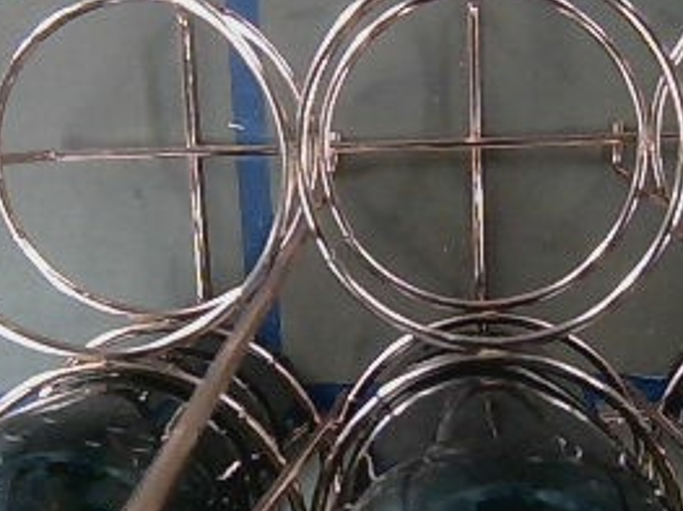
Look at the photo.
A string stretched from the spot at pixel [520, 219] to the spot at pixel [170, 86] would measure 11.6 centimetres.
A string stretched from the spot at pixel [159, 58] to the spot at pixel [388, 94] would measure 7.1 centimetres.
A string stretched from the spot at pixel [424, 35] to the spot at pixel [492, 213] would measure 5.8 centimetres.
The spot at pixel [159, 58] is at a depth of 38.1 centimetres.
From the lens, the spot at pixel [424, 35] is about 37.2 centimetres away.
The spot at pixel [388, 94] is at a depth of 37.5 centimetres.
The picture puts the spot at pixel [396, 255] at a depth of 38.1 centimetres.
